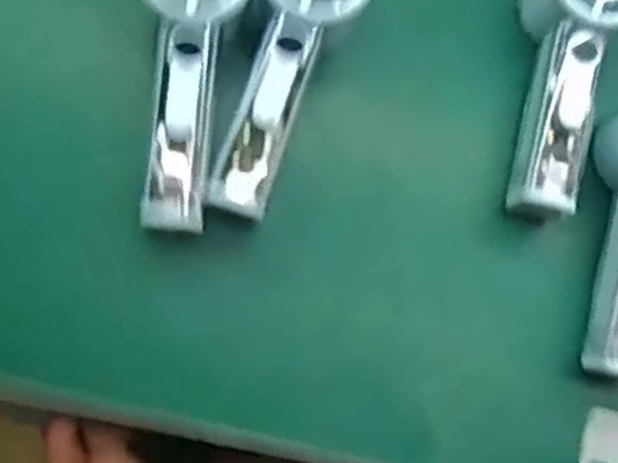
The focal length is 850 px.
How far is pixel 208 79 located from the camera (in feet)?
1.372

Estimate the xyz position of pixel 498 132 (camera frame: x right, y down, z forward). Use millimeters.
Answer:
(105, -55, 468)

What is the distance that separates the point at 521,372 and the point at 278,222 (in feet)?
0.500

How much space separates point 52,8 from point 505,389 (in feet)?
1.270

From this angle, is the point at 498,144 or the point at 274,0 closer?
the point at 274,0

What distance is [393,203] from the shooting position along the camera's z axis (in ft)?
1.527

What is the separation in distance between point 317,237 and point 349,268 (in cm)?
2.4

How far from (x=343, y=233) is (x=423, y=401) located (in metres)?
0.098

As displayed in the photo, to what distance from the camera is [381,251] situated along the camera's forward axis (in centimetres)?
46.3

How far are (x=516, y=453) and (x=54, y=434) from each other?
0.838ft

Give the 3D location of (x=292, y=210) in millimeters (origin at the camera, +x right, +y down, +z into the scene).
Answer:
(-9, -11, 458)

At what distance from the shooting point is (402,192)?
0.466 meters

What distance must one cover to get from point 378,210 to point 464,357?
9.2cm

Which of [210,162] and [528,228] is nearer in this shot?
[210,162]

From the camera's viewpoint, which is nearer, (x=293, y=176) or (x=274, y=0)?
(x=274, y=0)

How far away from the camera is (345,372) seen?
0.449 meters

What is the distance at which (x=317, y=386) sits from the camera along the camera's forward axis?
1.458ft

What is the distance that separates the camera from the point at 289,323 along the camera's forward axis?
1.473 ft

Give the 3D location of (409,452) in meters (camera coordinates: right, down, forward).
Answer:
(0.052, 0.114, 0.441)

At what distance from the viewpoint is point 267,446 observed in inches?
16.97

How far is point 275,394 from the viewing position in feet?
1.443
